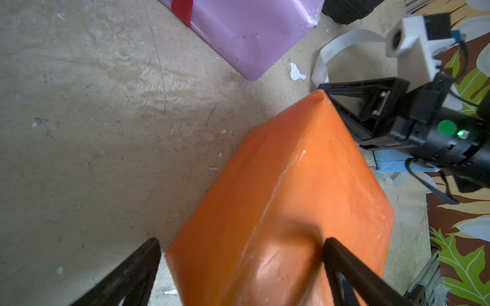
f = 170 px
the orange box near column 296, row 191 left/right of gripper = right
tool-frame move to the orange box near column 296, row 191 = 27 mm to the right; 32 mm up; 7 mm forward
